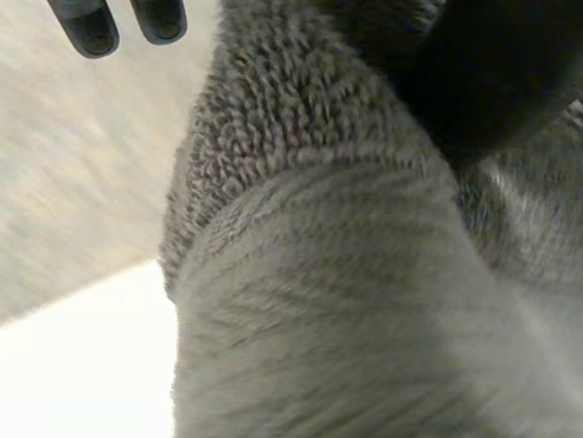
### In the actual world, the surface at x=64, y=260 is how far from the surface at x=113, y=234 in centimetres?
6.2 cm

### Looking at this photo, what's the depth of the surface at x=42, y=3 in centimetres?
60.0 cm

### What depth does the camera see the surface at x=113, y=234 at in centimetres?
67.6 cm

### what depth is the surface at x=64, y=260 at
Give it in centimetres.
65.7 cm

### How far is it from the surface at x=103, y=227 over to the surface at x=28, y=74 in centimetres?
19.1 cm

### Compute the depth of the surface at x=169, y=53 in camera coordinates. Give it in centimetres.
66.6 cm

